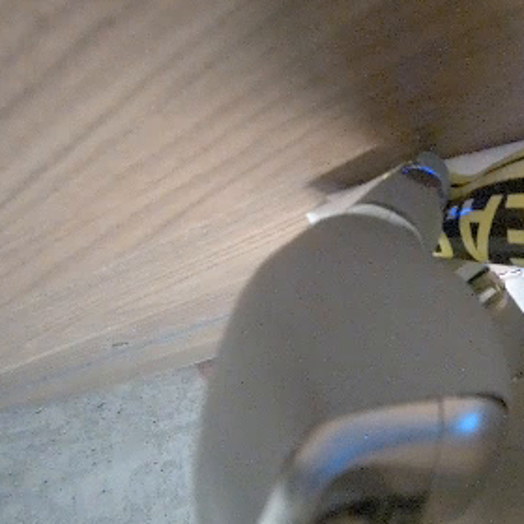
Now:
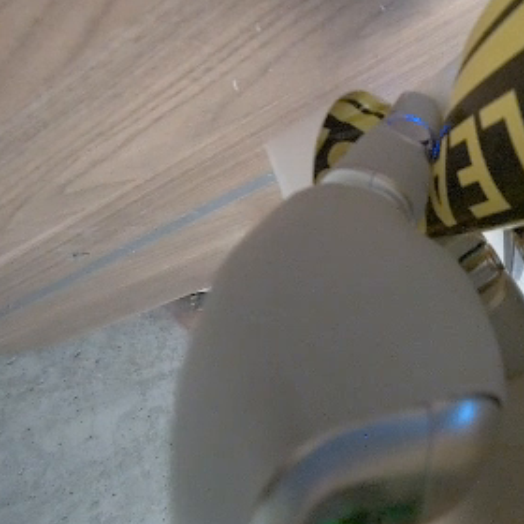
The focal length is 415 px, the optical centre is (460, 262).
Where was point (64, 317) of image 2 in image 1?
[95, 379]
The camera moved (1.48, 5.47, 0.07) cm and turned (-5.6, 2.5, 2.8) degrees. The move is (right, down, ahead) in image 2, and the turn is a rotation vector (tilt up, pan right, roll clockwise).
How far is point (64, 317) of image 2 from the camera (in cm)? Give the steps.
In image 1: (95, 379)
Lens distortion: small, but non-square pixels can throw off triangulation
Estimated depth ≈ 60.8 cm
